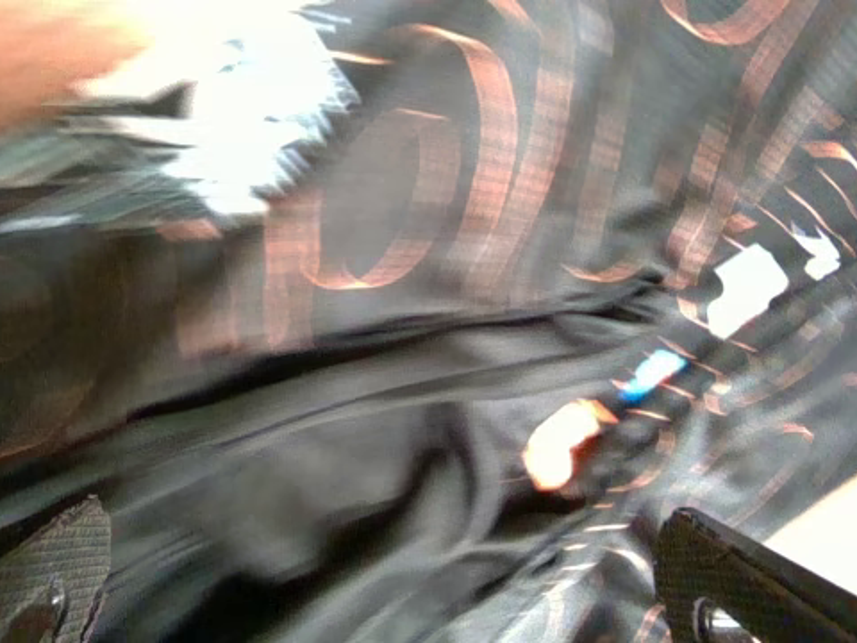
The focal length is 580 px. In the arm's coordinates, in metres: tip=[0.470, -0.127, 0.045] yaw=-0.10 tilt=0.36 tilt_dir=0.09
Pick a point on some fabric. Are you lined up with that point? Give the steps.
Fabric: at (286, 381)
Where the gripper would land: (311, 393)
Error right in the picture ≈ -0.006 m
Error up in the picture ≈ 0.004 m
Picture right, in the arm's axes = (cos(yaw), sin(yaw)) = (cos(-0.10), sin(-0.10)) = (0.995, -0.100)
Picture up, in the arm's axes = (-sin(yaw), cos(yaw)) = (0.100, 0.995)
Move = error right * picture right + error up * picture up = -0.006 * (0.995, -0.100) + 0.004 * (0.100, 0.995) = (-0.006, 0.005) m
Target = tip + move = (0.470, -0.127) + (-0.006, 0.005) = (0.464, -0.122) m
Length of the move = sqrt((-0.006)^2 + 0.005^2) = 0.008 m
Lined up (within 0.02 m)? 0.008 < 0.02, so yes
